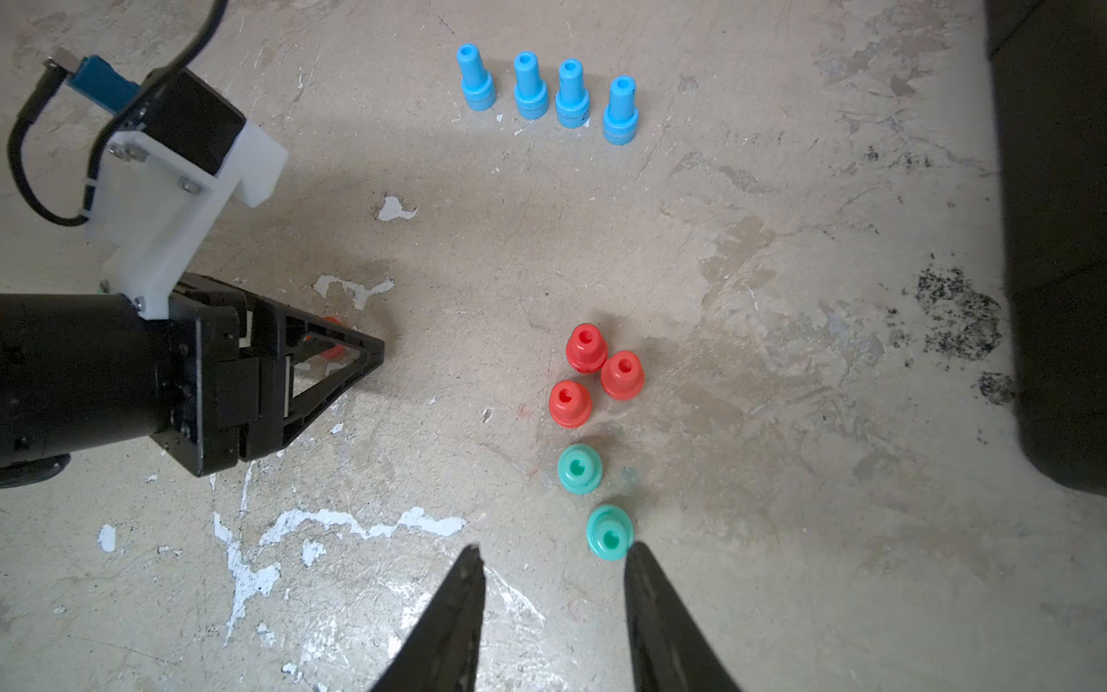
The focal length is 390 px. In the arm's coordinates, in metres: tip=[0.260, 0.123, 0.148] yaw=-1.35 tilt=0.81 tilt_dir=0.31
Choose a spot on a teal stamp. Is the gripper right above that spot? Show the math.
Teal stamp: pixel (609, 531)
Going straight down, the gripper lands at: (576, 524)
Gap right in the picture ≈ 0.018 m
Gap up in the picture ≈ -0.001 m
Picture right, in the arm's axes = (cos(yaw), sin(yaw)) = (cos(-1.35), sin(-1.35)) = (0.219, -0.976)
Picture up, in the arm's axes = (-sin(yaw), cos(yaw)) = (0.976, 0.219)
Move = gap right * picture right + gap up * picture up = 0.018 * (0.219, -0.976) + (-0.001) * (0.976, 0.219) = (0.003, -0.018) m
New position = tip + move = (0.260, 0.123) + (0.003, -0.018) = (0.263, 0.105) m
Distance to move = sqrt(0.003^2 + (-0.018)^2) = 0.018 m
Lined up (within 0.02 m)? 0.018 < 0.02, so yes
